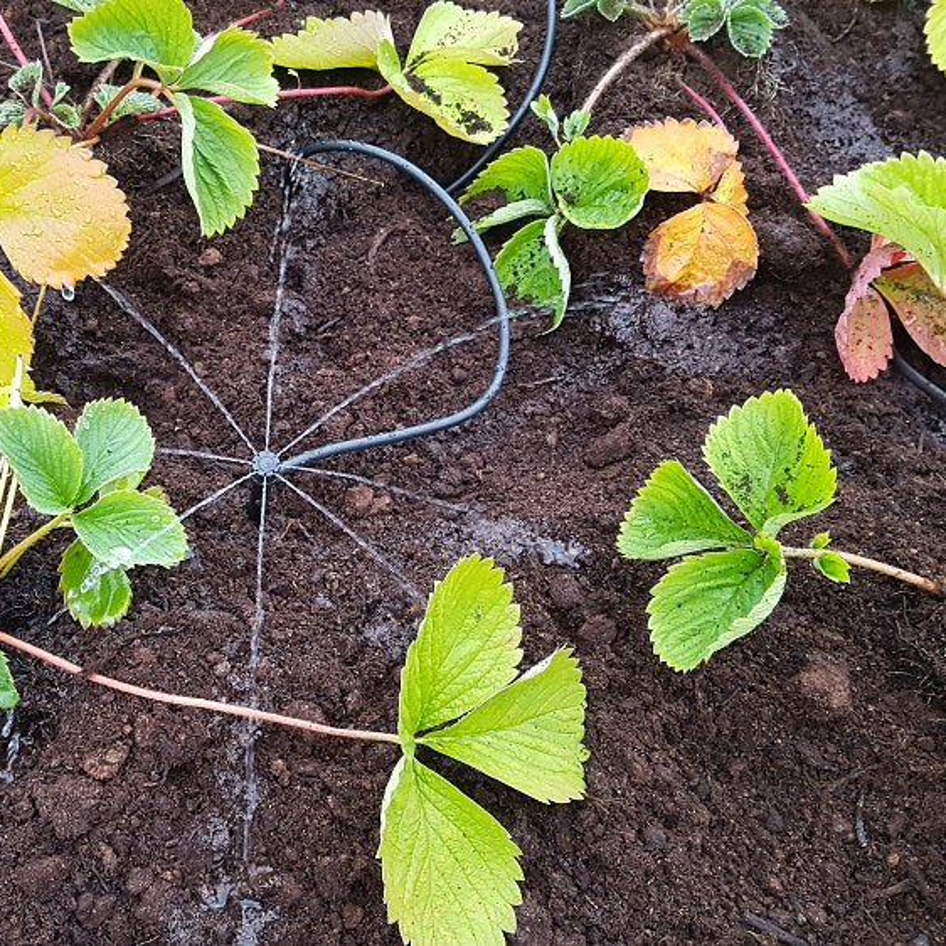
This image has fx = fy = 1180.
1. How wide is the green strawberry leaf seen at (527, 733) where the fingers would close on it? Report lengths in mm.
60 millimeters
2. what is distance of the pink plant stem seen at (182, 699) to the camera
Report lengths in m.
0.541 meters
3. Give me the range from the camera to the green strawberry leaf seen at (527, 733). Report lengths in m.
0.507 meters
